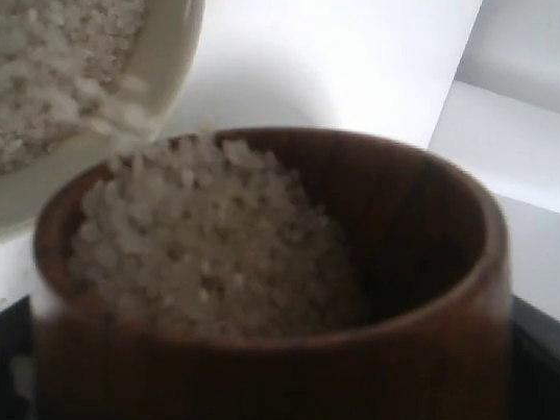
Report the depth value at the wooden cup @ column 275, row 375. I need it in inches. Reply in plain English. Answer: The distance between the lens and the wooden cup @ column 275, row 375 is 2.3 inches.
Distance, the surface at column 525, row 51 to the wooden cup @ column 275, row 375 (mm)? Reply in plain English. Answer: Going straight from the surface at column 525, row 51 to the wooden cup @ column 275, row 375 covers 489 millimeters.
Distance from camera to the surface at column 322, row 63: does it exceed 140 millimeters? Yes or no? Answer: yes
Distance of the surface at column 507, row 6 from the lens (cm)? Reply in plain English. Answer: The surface at column 507, row 6 lies at roughly 47.8 centimeters from the camera.
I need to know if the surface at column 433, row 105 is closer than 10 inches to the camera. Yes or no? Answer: no
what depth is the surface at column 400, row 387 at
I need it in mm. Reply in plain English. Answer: In camera coordinates, the surface at column 400, row 387 has a depth of 64 millimeters.
